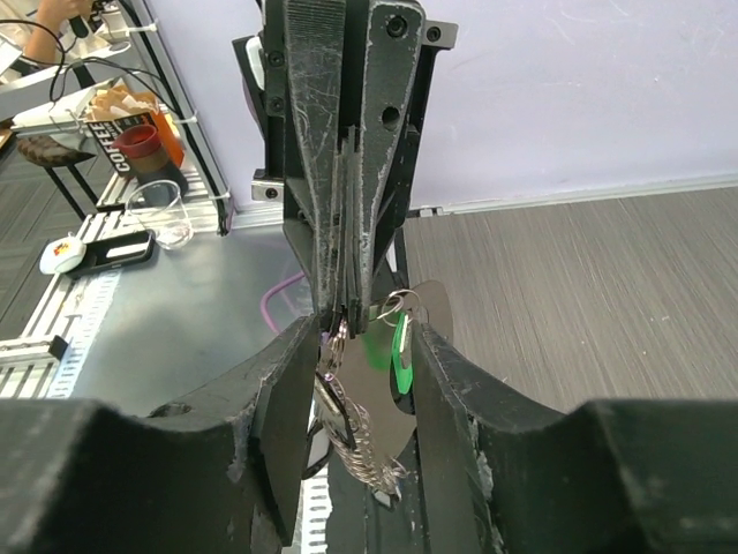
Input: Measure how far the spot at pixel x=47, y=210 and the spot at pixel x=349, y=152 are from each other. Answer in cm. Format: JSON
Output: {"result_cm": 267.2}
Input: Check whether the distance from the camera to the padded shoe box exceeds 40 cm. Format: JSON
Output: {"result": null}
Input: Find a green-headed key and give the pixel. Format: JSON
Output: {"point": [401, 360]}
